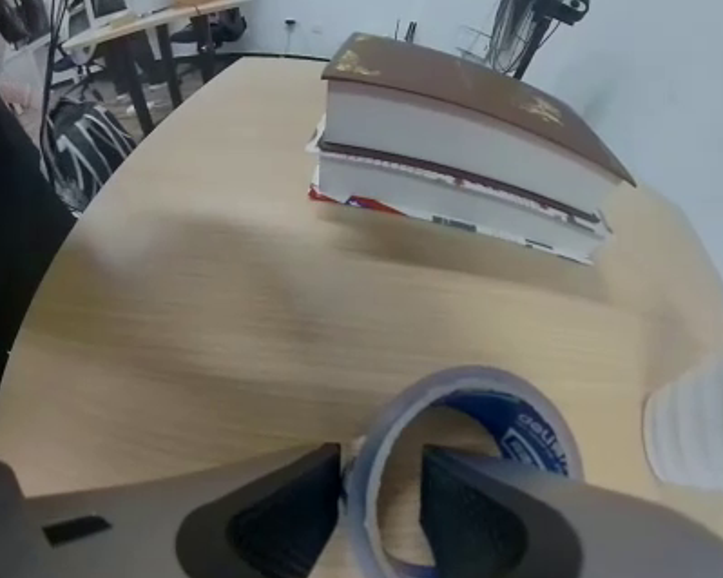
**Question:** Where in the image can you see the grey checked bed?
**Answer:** Can't see any grey checked bed.

**Question:** How far apart are the tape at <519, 424> and the surface at <457, 241> in real space, point to point (cm)?
**Answer:** 13 cm.

